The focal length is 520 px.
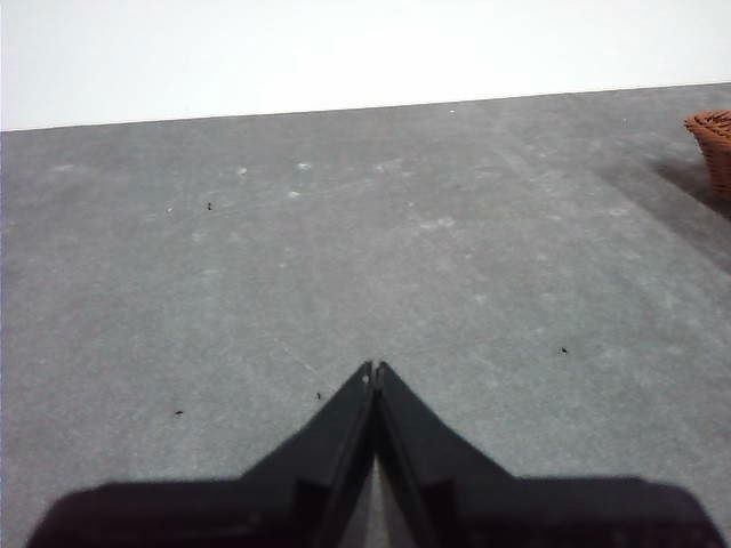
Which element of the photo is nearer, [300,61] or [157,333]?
[157,333]

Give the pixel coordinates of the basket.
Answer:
(715, 142)

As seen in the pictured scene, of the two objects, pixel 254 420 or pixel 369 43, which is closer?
pixel 254 420

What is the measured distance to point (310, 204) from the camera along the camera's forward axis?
1.555 ft

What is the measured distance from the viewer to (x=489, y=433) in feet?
0.85

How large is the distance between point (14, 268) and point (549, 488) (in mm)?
442

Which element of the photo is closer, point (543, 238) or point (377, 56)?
point (543, 238)

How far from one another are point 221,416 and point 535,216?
308 millimetres

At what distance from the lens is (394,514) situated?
0.319 feet

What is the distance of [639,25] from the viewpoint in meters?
0.73

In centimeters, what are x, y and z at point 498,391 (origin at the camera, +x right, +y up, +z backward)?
(6.7, -6.3, -28.1)

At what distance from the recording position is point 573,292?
35.5 centimetres

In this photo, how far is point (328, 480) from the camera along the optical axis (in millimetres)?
77

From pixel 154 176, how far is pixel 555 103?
0.53 metres

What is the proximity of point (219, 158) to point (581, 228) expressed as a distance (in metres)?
0.38

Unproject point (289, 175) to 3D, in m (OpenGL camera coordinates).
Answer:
(-0.087, 0.102, -0.533)

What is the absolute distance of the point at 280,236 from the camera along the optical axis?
1.398 feet

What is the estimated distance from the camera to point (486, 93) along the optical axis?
2.436ft
